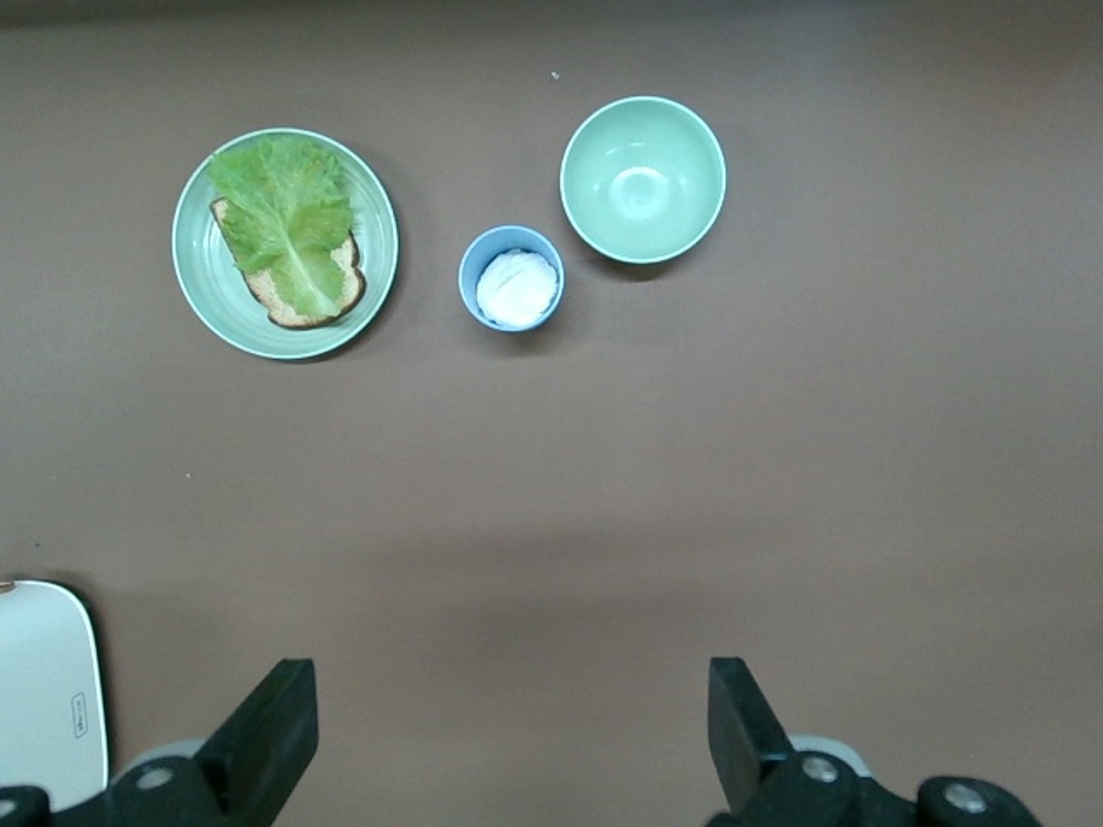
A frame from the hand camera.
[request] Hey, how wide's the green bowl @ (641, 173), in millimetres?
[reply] 134 millimetres
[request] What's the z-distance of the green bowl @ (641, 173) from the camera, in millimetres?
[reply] 578 millimetres
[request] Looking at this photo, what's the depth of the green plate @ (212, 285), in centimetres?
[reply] 59.3 centimetres
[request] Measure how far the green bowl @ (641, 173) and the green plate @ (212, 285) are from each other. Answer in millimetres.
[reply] 393 millimetres
